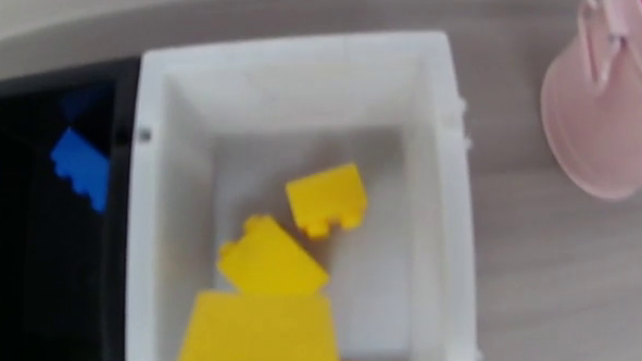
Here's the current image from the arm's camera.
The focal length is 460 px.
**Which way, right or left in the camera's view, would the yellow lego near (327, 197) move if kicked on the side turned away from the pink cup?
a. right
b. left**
a

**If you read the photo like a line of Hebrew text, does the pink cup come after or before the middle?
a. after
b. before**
b

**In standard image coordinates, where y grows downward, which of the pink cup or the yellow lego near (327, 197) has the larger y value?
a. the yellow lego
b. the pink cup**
a

